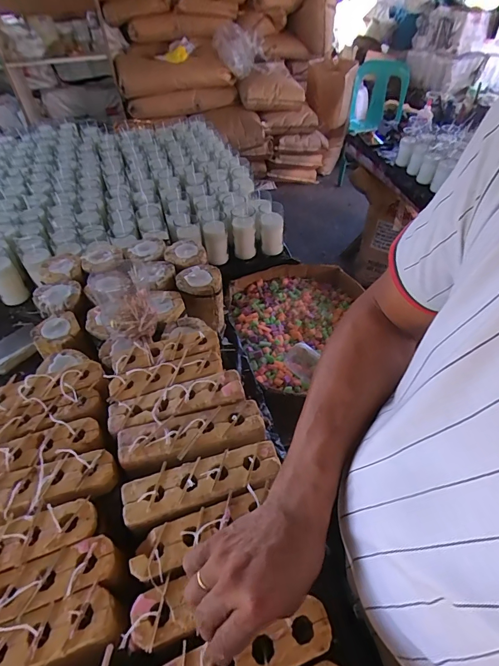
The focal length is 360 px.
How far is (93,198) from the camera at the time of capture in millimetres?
1017

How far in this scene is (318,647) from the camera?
1.041 ft

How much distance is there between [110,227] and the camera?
0.921 metres

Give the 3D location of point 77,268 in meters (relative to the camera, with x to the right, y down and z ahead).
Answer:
(-0.358, -0.135, 0.751)

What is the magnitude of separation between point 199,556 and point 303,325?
0.693 metres

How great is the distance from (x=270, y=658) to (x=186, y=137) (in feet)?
4.721

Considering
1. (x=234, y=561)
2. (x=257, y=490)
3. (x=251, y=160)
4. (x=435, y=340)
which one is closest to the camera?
(x=435, y=340)

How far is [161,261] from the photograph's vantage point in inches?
30.06

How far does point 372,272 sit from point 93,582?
1.816 metres

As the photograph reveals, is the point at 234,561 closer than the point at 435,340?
No

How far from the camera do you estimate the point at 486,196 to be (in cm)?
23.2

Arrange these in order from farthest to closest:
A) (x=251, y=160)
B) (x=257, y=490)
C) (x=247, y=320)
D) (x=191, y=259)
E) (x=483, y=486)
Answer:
(x=251, y=160), (x=247, y=320), (x=191, y=259), (x=257, y=490), (x=483, y=486)

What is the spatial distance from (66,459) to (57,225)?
0.705m

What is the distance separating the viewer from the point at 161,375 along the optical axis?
520mm

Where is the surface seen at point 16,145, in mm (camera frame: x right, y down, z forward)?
(-807, -650, 1250)

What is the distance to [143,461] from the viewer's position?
43.7 cm

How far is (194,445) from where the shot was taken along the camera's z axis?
0.441m

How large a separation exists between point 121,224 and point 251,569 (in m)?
0.862

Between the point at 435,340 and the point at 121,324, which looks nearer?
the point at 435,340

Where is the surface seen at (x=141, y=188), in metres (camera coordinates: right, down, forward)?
(-0.319, -0.425, 1.063)

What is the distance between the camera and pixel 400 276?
0.340 m

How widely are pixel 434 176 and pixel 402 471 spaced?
1.380m

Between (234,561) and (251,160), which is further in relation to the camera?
(251,160)
